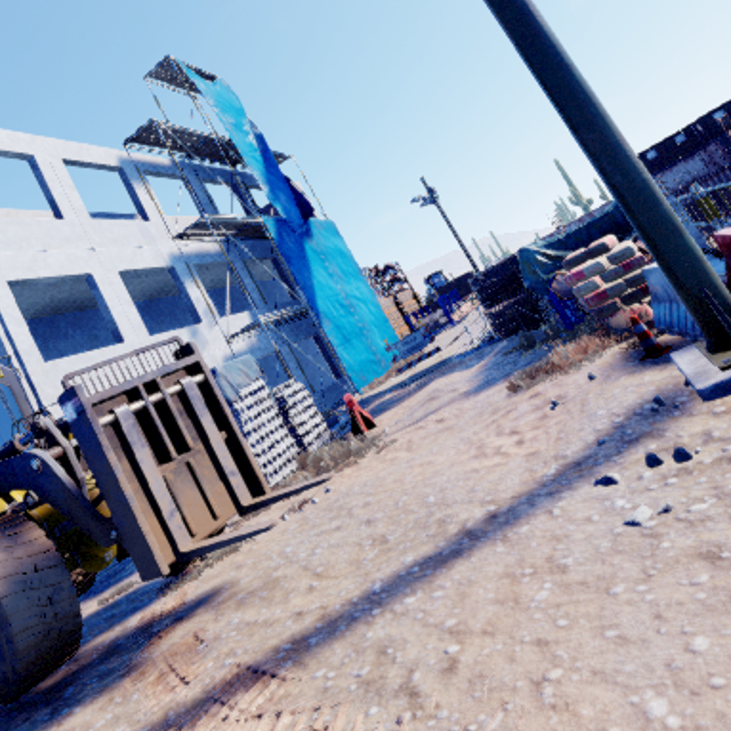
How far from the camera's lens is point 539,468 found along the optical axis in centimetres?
596

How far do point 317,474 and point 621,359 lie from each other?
5887 millimetres

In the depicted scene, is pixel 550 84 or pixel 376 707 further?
pixel 550 84

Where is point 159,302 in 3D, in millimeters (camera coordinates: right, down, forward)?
(-8826, -2689, 24865)

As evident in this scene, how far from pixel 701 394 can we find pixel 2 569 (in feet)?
23.0

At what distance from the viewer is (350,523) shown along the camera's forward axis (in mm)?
7458

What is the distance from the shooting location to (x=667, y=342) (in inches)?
308

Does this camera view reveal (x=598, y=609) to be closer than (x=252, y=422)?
Yes

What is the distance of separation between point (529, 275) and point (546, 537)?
8009 mm

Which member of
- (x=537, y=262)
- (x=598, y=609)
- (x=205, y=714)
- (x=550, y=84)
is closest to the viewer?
(x=598, y=609)

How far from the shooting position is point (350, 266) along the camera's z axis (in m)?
30.0

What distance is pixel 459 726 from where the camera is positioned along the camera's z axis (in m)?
3.13

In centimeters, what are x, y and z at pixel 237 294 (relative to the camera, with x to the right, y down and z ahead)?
(-675, -373, 3096)

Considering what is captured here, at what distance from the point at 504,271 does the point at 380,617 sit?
12967 mm

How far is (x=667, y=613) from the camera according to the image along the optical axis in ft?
10.5

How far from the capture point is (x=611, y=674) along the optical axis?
299 cm

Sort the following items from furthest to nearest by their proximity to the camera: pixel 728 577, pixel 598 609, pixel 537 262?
pixel 537 262, pixel 598 609, pixel 728 577

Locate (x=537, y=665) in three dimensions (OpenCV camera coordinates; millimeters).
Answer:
(775, 1391, 3287)

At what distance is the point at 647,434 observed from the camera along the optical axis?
5364 millimetres

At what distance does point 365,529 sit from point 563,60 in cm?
517

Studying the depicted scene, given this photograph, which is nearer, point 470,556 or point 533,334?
point 470,556

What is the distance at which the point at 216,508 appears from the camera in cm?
716

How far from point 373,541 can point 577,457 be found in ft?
7.41
